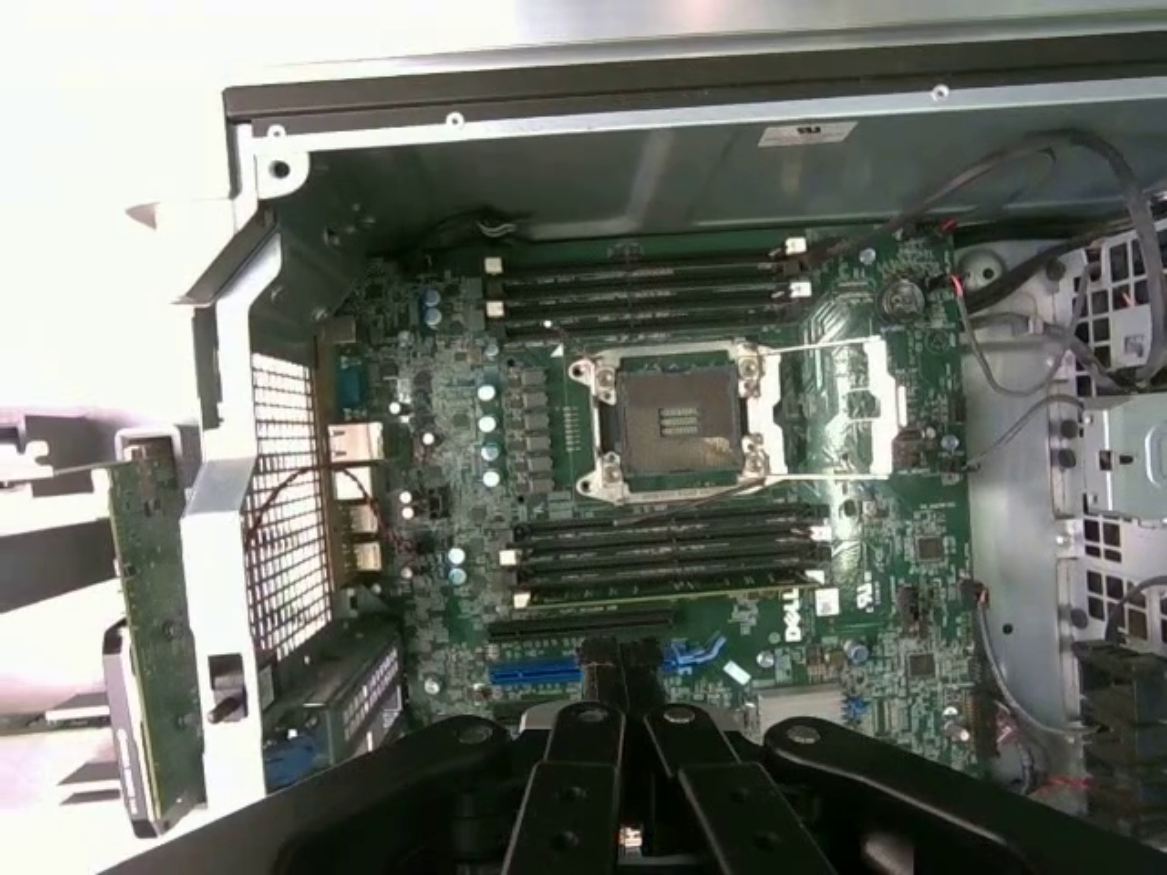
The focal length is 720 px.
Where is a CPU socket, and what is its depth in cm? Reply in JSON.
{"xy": [686, 429], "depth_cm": 35.0}
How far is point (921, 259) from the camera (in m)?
0.353
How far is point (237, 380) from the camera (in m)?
0.214
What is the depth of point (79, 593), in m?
0.361
